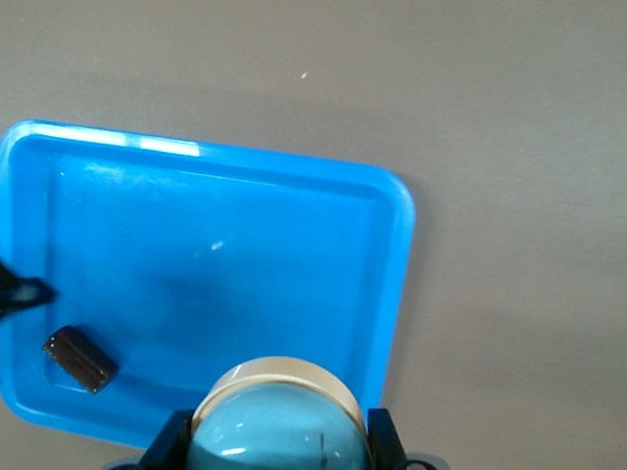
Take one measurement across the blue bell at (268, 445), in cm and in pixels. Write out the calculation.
True size ≈ 5.5 cm
Opposite edges: (189, 445), (368, 445)
Apparent size = 368 − 189 = 179 px
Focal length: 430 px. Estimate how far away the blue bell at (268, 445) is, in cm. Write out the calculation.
Depth = focal length × true size ÷ apparent size = 430 × 5.5 ÷ 179 = 13.2 cm
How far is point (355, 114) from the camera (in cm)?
32.8
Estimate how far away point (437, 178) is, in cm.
32.9
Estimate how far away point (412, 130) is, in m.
0.324
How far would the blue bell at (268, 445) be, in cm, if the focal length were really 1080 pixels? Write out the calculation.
Depth = focal length × true size ÷ apparent size = 1080 × 5.5 ÷ 179 = 33.2 cm
